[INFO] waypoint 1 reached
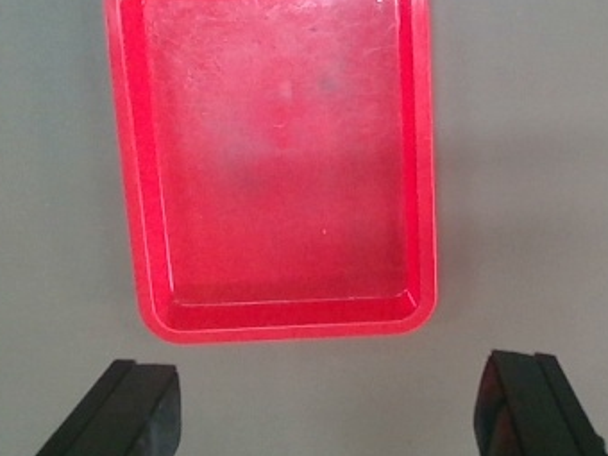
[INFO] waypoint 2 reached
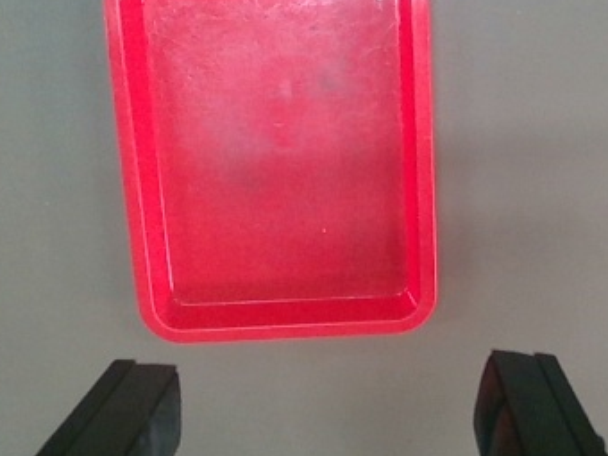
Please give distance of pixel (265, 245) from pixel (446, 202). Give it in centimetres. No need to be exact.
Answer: 17 centimetres
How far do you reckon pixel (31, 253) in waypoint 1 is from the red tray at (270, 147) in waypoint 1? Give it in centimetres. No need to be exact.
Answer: 24 centimetres
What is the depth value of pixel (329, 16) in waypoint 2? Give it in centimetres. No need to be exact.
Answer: 58 centimetres
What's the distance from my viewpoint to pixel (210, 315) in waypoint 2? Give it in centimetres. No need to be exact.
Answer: 66 centimetres
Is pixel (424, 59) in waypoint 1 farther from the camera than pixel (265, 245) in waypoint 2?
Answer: no
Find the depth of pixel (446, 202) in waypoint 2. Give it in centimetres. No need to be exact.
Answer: 62 centimetres
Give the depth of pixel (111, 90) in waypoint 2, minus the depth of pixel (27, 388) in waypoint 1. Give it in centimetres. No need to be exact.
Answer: -9 centimetres
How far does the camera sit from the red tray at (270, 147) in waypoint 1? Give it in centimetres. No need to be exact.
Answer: 62 centimetres
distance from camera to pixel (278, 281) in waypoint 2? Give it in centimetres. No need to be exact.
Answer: 65 centimetres
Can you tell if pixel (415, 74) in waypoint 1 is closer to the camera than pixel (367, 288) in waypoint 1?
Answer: yes
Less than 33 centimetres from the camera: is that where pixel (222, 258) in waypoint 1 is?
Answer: no
